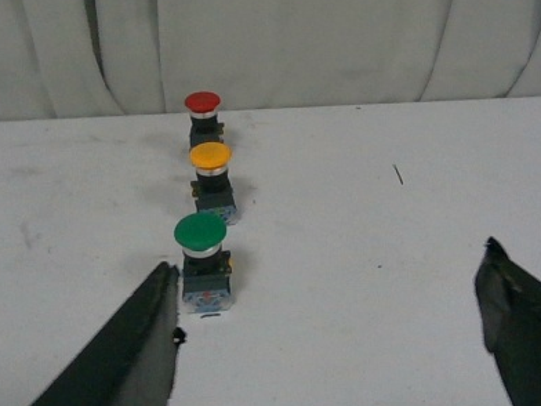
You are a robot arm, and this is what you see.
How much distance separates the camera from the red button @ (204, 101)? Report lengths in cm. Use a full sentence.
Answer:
The z-distance from the camera to the red button @ (204, 101) is 58.3 cm.
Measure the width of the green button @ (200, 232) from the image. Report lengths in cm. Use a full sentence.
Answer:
The green button @ (200, 232) has a width of 3.7 cm.
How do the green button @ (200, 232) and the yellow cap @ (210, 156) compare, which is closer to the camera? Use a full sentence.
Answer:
In the comparison between the green button @ (200, 232) and the yellow cap @ (210, 156), the closer to the camera is the green button.
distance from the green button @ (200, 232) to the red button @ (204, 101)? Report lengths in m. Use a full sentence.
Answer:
The red button @ (204, 101) lies at a distance from the green button @ (200, 232) of about 0.217 m.
